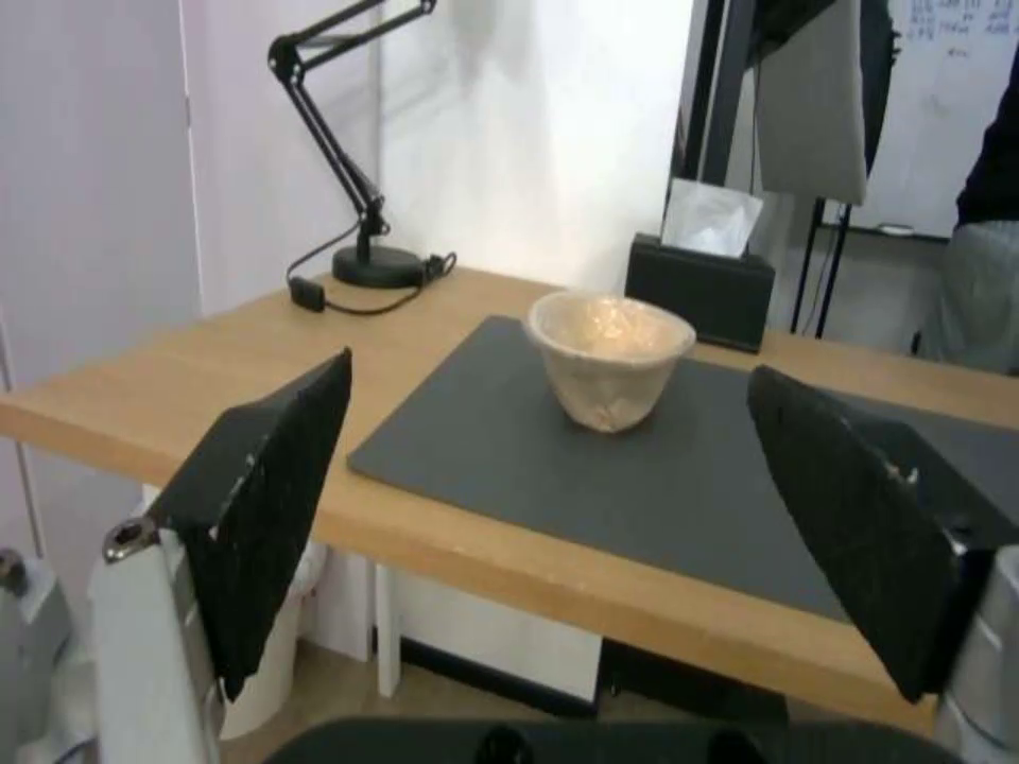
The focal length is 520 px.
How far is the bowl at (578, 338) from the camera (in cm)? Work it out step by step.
Actual size: about 13.3 cm
Opposite edges: (531, 308), (661, 390)
Size in pixels = sqrt((661 - 531)^2 + (390 - 308)^2) = 154 px
Depth = focal length * actual size / size in pixels = 520 * 13.3 / 154 = 44.9 cm
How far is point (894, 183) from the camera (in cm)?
237.1
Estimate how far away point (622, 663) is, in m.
1.327
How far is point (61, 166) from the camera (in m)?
0.833
